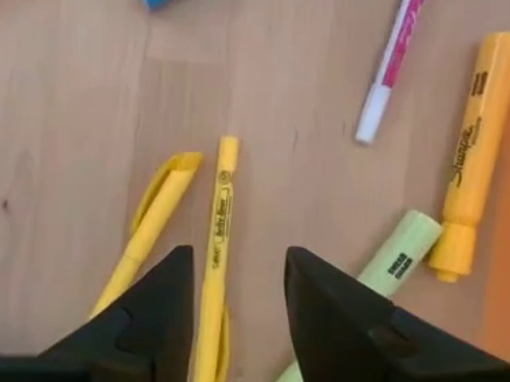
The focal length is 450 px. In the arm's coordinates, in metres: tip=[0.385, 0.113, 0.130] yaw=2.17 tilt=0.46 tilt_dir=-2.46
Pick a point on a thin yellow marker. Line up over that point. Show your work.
Thin yellow marker: at (214, 251)
Where the gripper would land: (231, 259)
Gap right in the picture ≈ -0.009 m
Gap up in the picture ≈ 0.003 m
Picture right, in the arm's axes = (cos(yaw), sin(yaw)) = (cos(2.17), sin(2.17)) = (-0.564, 0.826)
Picture up, in the arm's axes = (-sin(yaw), cos(yaw)) = (-0.826, -0.564)
Move = gap right × picture right + gap up × picture up = -0.009 × (-0.564, 0.826) + 0.003 × (-0.826, -0.564) = (0.003, -0.009) m
New position = tip + move = (0.385, 0.113) + (0.003, -0.009) = (0.388, 0.104) m
Distance to move = √(0.003² + (-0.009)²) = 0.009 m
Lined up before moving (within 0.02 m)? 0.009 < 0.02, so yes
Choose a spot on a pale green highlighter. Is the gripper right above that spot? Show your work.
Pale green highlighter: at (401, 253)
Where the gripper would land: (231, 259)
Gap right in the picture ≈ 0.081 m
Gap up in the picture ≈ 0.003 m
Picture right, in the arm's axes = (cos(yaw), sin(yaw)) = (cos(2.17), sin(2.17)) = (-0.564, 0.826)
Picture up, in the arm's axes = (-sin(yaw), cos(yaw)) = (-0.826, -0.564)
Move = gap right × picture right + gap up × picture up = 0.081 × (-0.564, 0.826) + 0.003 × (-0.826, -0.564) = (-0.048, 0.065) m
New position = tip + move = (0.385, 0.113) + (-0.048, 0.065) = (0.337, 0.178) m
Distance to move = √((-0.048)² + 0.065²) = 0.081 m
Lined up (within 0.02 m)? 0.081 ≥ 0.02, so no
